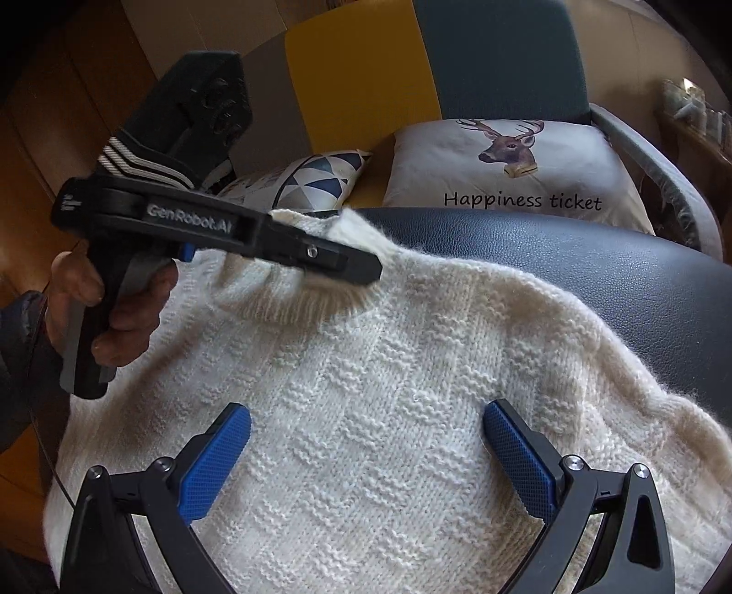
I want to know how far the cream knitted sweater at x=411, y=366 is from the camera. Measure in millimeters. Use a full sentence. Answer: The camera's distance to the cream knitted sweater at x=411, y=366 comes out to 144mm.
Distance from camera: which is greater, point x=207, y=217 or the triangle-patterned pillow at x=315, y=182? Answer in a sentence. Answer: Between the triangle-patterned pillow at x=315, y=182 and point x=207, y=217, the one that lies farther from the camera is the triangle-patterned pillow at x=315, y=182.
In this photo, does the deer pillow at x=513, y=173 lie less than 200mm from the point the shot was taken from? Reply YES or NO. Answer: NO
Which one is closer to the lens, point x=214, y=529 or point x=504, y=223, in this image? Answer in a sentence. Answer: The nearer to the camera, of point x=214, y=529 and point x=504, y=223, is point x=214, y=529.
